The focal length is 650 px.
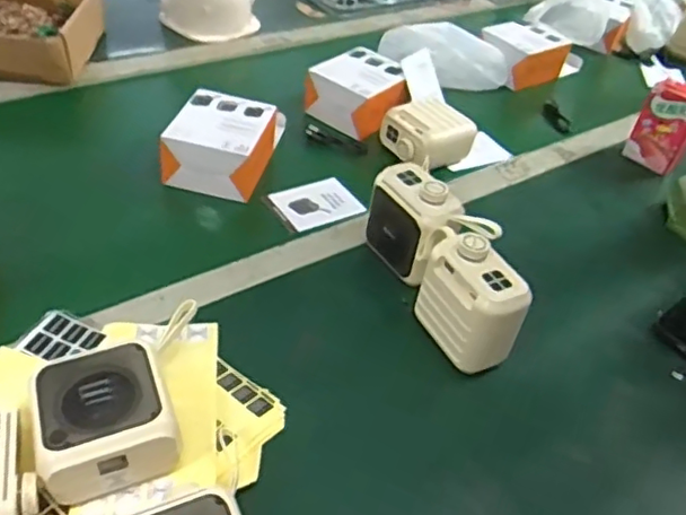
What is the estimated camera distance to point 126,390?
0.443 m

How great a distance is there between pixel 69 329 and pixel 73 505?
159 mm

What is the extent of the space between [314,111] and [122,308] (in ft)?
1.297

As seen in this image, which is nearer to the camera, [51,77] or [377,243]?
[377,243]

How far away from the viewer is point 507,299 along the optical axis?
522 millimetres

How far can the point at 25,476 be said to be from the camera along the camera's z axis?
40.9 centimetres

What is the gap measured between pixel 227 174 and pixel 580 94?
0.809m

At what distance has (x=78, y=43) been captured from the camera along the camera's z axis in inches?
33.62

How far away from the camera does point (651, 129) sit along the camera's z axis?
84.9 cm

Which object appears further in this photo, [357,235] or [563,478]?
[357,235]

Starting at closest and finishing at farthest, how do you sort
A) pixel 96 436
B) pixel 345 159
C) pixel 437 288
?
pixel 96 436 → pixel 437 288 → pixel 345 159

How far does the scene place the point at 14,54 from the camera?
79.7cm

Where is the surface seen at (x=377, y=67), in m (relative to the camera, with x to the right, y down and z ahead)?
(0.045, -0.252, 0.863)

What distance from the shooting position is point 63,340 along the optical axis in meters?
0.534

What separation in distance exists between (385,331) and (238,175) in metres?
0.235

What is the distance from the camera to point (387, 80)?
2.778 ft

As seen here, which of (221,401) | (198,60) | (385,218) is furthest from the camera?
(198,60)

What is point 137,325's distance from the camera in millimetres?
557

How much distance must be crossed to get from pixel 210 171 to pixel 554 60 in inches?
24.04

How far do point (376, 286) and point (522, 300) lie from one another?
0.520ft

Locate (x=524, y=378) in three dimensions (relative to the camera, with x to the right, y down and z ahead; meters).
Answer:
(0.158, 0.106, 0.575)

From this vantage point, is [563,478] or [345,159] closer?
[563,478]

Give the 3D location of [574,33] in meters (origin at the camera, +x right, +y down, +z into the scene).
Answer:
(0.384, -0.371, 1.081)
